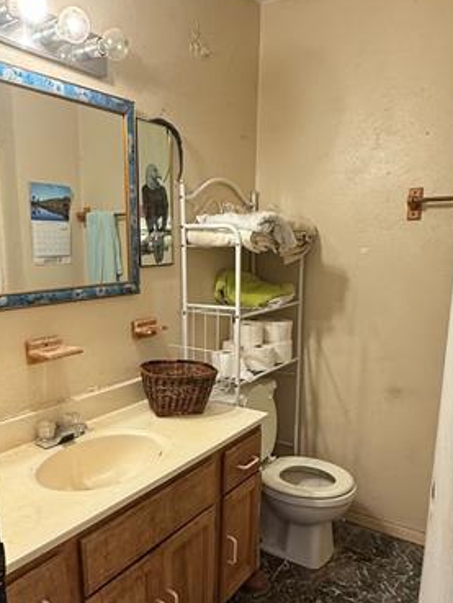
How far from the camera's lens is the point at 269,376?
2452 millimetres

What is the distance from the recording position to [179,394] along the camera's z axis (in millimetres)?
1729

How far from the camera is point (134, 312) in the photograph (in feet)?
6.21

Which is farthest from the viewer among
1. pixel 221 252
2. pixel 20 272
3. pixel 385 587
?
pixel 221 252

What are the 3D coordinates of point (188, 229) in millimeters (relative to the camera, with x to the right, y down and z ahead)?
(-163, -273, 2078)

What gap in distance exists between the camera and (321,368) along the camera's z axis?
249cm

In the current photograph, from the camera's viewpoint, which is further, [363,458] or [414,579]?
[363,458]

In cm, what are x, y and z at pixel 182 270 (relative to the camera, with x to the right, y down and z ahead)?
(-19, -11, 211)

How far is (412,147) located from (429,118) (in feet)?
0.38

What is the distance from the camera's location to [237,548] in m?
1.70

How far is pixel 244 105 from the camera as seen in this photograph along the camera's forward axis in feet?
8.03

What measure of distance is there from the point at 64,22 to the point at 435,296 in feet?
5.61

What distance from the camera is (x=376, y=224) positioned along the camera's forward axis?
2326 millimetres

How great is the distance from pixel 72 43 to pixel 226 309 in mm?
1046

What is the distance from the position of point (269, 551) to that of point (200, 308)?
1.14m

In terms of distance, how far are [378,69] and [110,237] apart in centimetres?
136

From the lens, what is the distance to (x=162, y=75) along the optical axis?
199 centimetres

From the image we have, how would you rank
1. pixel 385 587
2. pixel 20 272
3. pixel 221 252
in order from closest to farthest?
pixel 20 272 < pixel 385 587 < pixel 221 252

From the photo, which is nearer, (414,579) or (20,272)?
(20,272)

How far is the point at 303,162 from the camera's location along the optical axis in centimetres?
246

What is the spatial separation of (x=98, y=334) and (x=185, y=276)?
0.52 m

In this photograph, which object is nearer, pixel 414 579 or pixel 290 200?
pixel 414 579

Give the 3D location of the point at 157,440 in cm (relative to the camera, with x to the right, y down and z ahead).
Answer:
(-23, 47, 156)
